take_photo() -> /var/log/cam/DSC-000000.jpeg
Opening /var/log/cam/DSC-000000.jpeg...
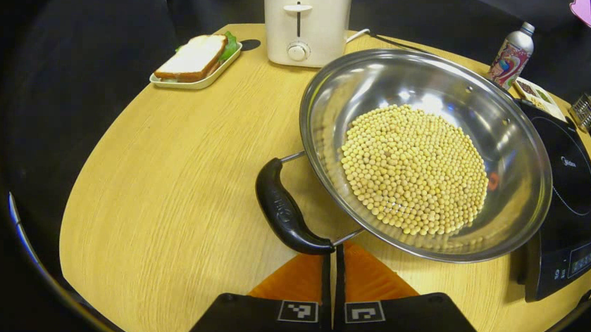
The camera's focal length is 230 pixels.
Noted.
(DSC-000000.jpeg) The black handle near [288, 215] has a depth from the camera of 5.2 in.
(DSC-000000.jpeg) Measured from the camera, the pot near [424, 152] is 8.5 in away.
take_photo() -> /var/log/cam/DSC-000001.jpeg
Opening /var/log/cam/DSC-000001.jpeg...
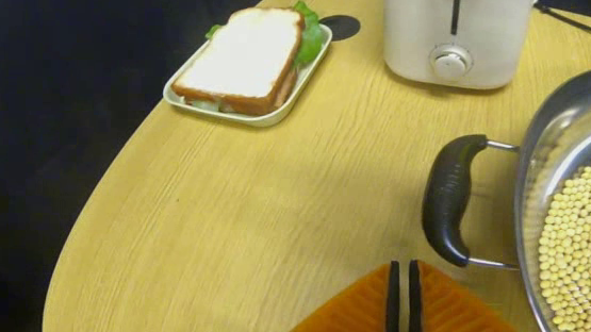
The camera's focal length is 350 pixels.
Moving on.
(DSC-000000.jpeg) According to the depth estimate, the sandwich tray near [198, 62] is 11.7 in from the camera.
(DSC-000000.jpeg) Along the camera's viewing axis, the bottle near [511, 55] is 8.4 in out.
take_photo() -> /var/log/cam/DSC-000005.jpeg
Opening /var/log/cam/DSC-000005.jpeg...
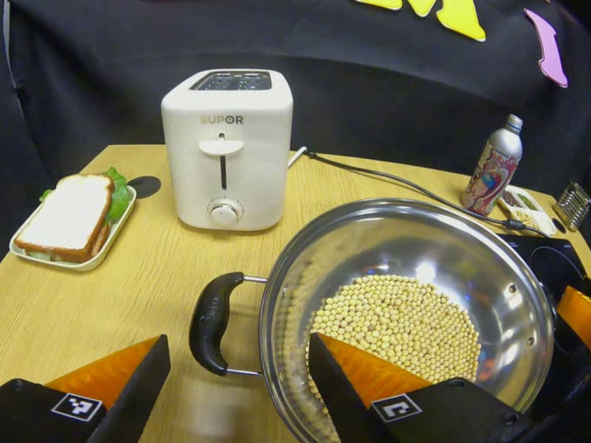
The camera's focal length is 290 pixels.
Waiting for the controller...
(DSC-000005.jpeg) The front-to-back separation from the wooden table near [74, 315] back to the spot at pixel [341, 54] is 11.1 in.
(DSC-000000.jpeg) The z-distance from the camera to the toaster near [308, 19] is 9.6 in.
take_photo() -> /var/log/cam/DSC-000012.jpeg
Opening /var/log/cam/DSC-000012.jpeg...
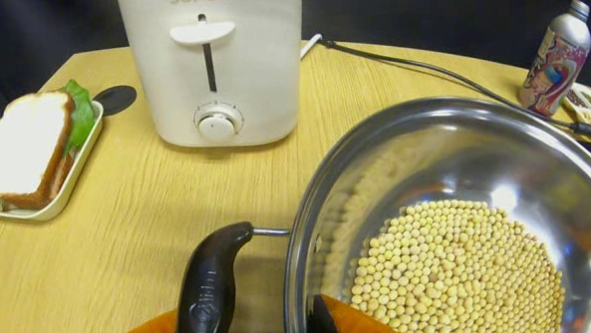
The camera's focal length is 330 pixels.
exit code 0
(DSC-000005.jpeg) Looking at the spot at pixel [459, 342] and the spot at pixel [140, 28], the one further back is the spot at pixel [140, 28].
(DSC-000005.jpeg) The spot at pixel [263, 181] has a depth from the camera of 10.0 in.
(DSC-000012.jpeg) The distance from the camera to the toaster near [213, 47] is 6.9 in.
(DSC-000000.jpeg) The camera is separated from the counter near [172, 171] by 9.1 in.
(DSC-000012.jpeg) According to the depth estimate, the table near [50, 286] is 6.0 in from the camera.
